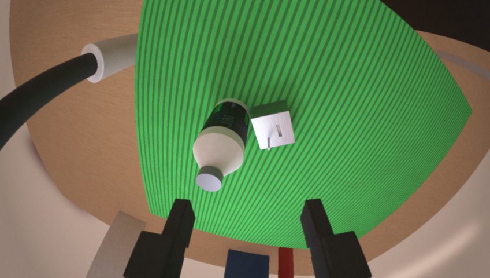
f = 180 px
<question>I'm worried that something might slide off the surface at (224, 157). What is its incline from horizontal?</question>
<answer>about 56 degrees</answer>
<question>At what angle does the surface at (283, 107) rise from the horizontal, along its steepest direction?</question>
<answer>about 90 degrees</answer>
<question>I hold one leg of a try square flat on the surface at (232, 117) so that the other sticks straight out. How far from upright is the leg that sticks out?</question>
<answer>about 90 degrees</answer>
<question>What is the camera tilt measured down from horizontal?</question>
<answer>about 55 degrees</answer>
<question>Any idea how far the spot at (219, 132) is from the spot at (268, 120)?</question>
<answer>about 9.0 cm</answer>
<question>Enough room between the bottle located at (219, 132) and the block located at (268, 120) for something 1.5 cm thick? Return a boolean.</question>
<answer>false</answer>
